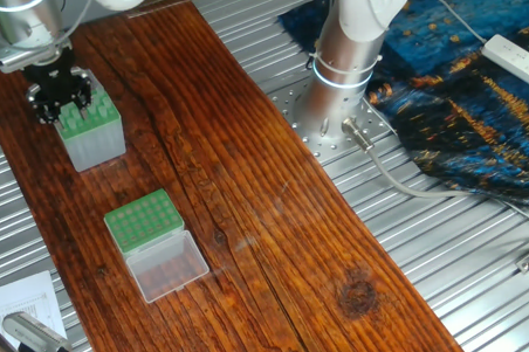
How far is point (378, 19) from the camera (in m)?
0.953
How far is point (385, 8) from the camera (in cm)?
93.3
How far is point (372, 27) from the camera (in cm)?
97.1
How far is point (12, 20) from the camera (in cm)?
77.2
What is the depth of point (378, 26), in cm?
97.1
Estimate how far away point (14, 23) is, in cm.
77.4
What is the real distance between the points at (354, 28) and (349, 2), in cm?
6.3
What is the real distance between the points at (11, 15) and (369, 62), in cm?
66.1
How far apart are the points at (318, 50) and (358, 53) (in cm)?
9.3
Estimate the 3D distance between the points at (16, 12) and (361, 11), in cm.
56.3
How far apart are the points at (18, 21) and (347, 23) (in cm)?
56.0
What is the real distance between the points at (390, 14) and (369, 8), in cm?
4.6
